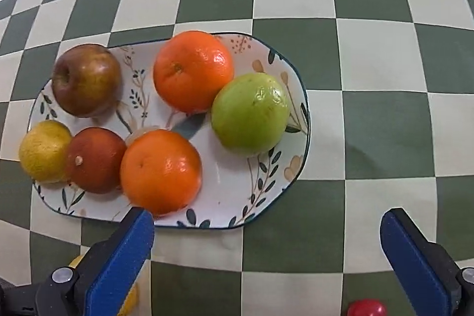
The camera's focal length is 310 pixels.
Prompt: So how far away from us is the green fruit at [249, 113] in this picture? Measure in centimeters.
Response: 19.4

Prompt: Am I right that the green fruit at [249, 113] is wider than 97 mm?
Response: no

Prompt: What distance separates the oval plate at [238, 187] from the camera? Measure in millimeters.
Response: 225

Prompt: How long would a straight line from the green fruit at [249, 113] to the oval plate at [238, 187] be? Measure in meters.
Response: 0.062

